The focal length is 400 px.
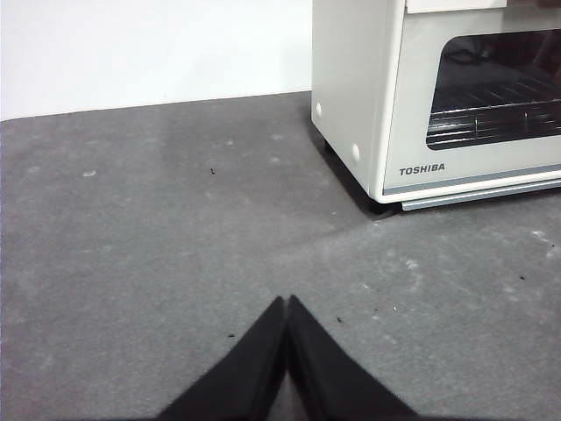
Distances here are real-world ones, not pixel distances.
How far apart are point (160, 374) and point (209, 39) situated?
0.545 metres

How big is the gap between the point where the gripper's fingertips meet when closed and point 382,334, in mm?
161

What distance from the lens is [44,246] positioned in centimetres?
35.2

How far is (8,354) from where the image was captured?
0.838 feet

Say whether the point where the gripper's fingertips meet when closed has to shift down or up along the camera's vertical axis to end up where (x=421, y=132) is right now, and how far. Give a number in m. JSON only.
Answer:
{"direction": "up", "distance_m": 0.093}

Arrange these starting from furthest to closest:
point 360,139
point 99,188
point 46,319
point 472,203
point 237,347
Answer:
point 99,188
point 472,203
point 360,139
point 46,319
point 237,347

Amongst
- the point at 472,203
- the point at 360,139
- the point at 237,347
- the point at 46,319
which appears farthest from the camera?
the point at 472,203

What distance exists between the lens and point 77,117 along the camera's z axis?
635mm

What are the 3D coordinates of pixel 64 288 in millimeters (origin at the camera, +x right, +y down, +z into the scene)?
(-170, 59, 306)

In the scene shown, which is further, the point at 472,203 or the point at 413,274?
the point at 472,203

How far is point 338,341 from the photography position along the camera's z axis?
0.848ft

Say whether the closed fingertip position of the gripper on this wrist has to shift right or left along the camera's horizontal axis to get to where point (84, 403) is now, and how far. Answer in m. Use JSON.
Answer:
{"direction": "left", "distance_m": 0.116}

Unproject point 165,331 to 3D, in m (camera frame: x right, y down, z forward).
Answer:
(-0.082, 0.081, 0.269)

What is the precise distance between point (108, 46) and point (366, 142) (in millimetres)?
476

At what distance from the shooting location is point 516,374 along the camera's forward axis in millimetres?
236

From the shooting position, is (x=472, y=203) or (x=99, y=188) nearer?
(x=472, y=203)

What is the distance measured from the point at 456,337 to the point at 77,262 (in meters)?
0.295

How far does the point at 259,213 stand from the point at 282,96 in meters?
0.376

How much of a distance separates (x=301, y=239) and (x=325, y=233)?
0.076ft

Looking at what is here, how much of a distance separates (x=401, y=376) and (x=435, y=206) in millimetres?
200

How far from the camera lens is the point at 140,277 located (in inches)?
12.36

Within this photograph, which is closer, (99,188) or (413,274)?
(413,274)

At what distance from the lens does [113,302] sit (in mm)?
293

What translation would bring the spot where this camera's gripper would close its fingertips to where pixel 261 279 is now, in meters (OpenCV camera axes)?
(-0.021, 0.023, 0.186)

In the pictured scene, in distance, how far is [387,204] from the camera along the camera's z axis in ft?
1.252

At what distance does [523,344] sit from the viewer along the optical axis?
25.3cm

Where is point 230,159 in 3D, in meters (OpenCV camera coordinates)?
(-0.071, -0.064, 0.492)
